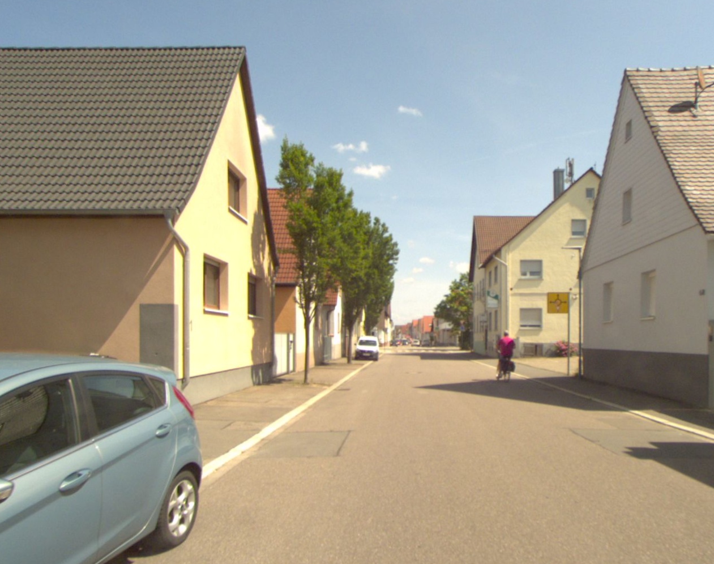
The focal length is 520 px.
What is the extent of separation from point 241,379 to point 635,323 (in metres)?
11.3

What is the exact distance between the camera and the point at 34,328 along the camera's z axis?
1082 centimetres

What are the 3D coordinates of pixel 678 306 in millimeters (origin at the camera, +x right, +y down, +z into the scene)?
(7626, 574, 11632)

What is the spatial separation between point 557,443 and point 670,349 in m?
6.09

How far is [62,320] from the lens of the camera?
10821mm

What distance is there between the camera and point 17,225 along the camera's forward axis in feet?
36.3

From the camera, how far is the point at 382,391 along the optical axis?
16250 mm

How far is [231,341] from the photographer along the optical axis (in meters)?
14.1

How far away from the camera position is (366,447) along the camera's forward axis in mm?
7797

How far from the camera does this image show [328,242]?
15998 mm

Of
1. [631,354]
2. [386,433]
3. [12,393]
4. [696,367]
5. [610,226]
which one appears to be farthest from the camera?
[610,226]

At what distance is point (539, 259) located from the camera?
37139 mm

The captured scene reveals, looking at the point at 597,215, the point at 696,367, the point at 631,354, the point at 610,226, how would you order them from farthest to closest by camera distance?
the point at 597,215 > the point at 610,226 > the point at 631,354 > the point at 696,367

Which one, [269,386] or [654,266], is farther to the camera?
[269,386]

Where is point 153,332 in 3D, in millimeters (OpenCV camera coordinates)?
(-4021, 1049, 10641)

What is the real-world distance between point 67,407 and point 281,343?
17.8 m

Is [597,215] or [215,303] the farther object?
[597,215]

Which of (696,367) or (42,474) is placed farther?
(696,367)

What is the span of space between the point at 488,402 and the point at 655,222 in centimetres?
636

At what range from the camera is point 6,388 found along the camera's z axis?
3.07 meters

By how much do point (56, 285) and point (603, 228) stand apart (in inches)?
614

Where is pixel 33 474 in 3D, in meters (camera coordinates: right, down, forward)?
(-1.84, 1.12, 3.00)

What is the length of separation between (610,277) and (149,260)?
13390 mm
